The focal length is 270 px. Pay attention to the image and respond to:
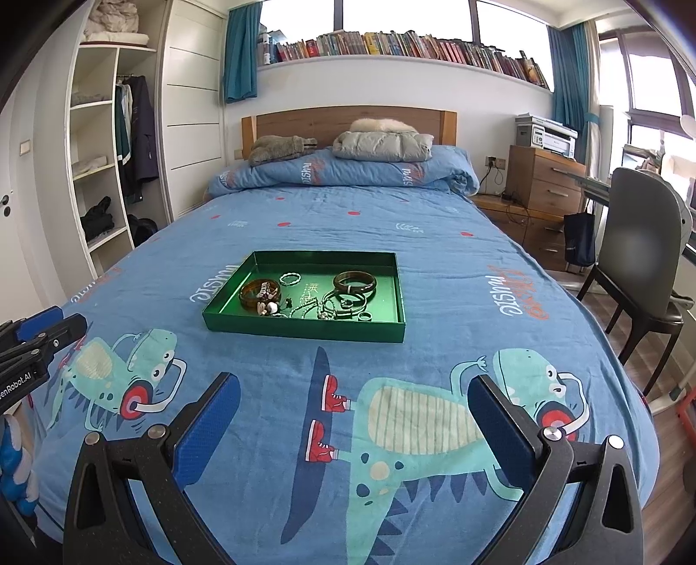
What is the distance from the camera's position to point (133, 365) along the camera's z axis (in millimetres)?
307

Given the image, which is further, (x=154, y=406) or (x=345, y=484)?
(x=154, y=406)

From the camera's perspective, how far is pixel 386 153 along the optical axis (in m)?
1.27

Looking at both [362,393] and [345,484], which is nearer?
[345,484]

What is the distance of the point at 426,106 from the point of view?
148.8 cm

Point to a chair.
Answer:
(643, 256)

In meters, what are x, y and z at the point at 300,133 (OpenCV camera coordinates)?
(-0.389, -1.174, 1.643)

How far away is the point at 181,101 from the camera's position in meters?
1.12

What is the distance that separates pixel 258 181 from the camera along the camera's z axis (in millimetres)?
1369

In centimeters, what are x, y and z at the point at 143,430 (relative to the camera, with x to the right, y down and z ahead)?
(-26.2, 16.6, 22.3)

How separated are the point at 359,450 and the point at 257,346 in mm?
200

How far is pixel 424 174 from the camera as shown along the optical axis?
1.30 meters

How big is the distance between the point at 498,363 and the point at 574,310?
11.46 inches

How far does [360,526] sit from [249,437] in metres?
0.14

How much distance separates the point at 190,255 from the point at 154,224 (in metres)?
1.22

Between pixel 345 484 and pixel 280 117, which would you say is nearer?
pixel 345 484

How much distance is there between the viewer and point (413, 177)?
51.49 inches

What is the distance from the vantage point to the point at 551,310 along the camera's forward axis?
0.42m
